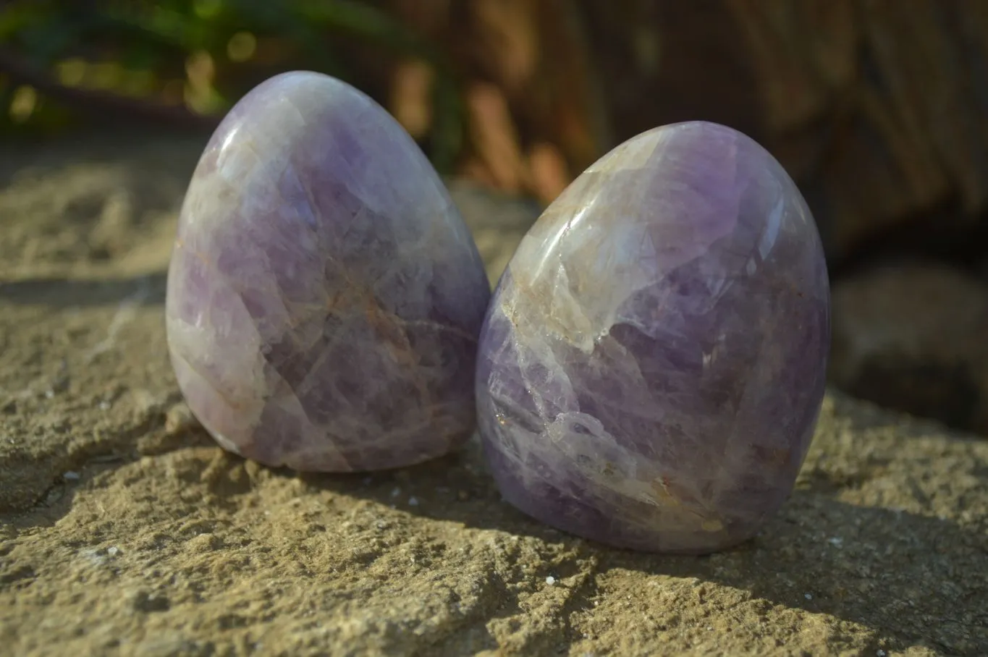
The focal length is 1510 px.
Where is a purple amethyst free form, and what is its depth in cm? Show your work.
Location: (658, 346)
Edges: (601, 540), (723, 127)
Apparent size = √((723 - 601)² + (540 - 127)²) = 431 px
True size ≈ 7.3 cm
Depth = focal length × true size / apparent size = 1510 × 7.3 / 431 = 25.6 cm
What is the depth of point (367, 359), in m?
0.28
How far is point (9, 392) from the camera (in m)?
0.31
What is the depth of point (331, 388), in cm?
27.6
